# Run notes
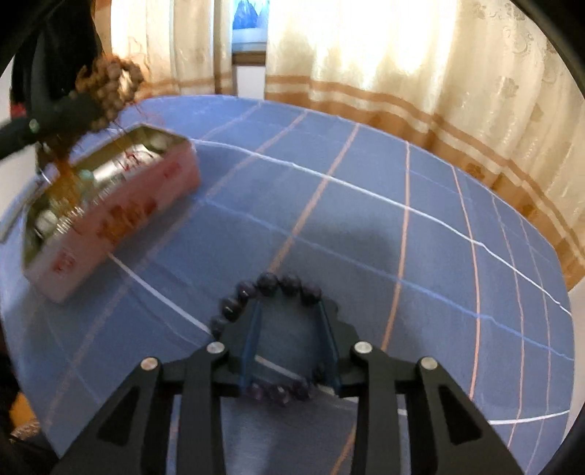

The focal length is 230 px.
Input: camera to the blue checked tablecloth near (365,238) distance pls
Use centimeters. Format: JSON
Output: {"answer_cm": 17}
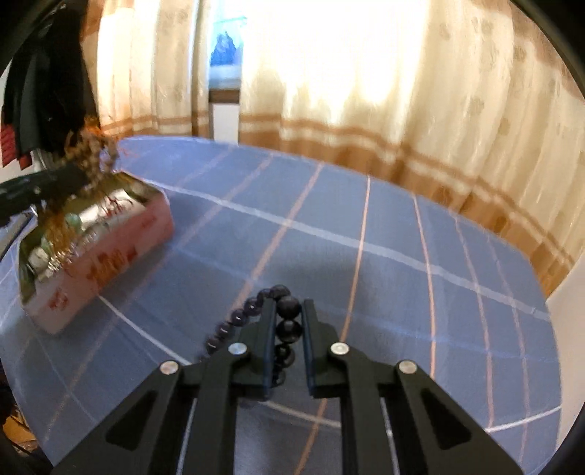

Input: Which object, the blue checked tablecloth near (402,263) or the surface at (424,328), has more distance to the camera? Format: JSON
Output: {"answer": "blue checked tablecloth near (402,263)"}
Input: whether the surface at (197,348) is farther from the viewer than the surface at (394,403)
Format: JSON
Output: {"answer": true}
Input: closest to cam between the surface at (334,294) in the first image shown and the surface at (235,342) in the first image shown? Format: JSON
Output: {"answer": "surface at (235,342) in the first image shown"}
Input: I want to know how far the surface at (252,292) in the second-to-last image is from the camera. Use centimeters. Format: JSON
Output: {"answer_cm": 13}
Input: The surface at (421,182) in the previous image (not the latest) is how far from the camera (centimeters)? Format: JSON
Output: {"answer_cm": 23}
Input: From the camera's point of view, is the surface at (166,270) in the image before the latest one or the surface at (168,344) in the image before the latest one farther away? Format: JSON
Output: {"answer": "surface at (166,270) in the image before the latest one"}
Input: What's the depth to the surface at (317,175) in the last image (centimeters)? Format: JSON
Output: {"answer_cm": 35}
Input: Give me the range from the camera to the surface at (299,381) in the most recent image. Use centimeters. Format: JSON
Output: {"answer_cm": 13}
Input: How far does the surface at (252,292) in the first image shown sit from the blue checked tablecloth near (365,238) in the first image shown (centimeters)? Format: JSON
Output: {"answer_cm": 10}
